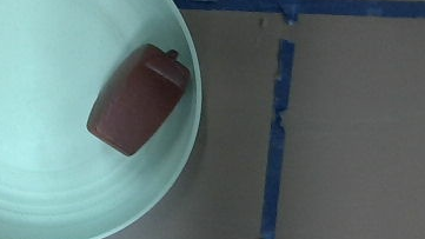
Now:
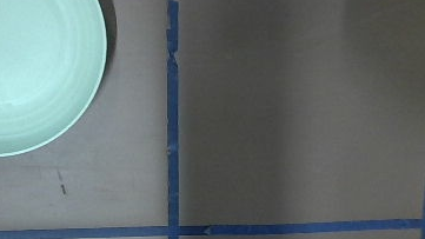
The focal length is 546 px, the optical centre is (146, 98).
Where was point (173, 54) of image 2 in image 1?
[281, 115]
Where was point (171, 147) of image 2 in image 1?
[265, 236]
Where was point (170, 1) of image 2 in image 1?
[283, 42]
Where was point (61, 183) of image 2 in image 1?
out of view
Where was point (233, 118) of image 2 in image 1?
[352, 202]
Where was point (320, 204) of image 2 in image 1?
out of view
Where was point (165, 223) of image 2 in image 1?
out of view
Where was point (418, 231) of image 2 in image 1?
out of view
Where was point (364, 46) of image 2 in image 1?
out of view
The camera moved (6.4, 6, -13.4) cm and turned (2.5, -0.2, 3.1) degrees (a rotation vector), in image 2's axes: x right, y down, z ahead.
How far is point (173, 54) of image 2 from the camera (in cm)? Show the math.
Match in image 1: (281, 115)
Lens distortion: small
Without the rotation = (281, 115) rotated by (-2.5, 0.2, -3.1) degrees = (285, 132)
Parallax in x = 285 − 173 = 112 px
Pixels from centre = 285 − 146 = 139 px
Depth = (focal length × move right − pixels from centre × move ahead) ÷ parallax = (546 × 6.4 − 139 × (-13.4)) ÷ 112 = (3494.4 − (-1862.6)) ÷ 112 = 5357 ÷ 112 = 47.8 cm
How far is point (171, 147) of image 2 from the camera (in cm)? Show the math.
Match in image 1: (265, 236)
Lens distortion: small
Without the rotation = (265, 236) rotated by (-2.5, 0.2, -3.1) degrees = (276, 255)
Parallax in y = 255 − 147 = 108 px
Pixels from centre = 255 − 98 = 157 px
Depth = (focal length × move down − pixels from centre × move ahead) ÷ parallax = (546 × 6 − 157 × (-13.4)) ÷ 108 = (3276 − (-2103.8)) ÷ 108 = 5379.8 ÷ 108 = 49.8 cm
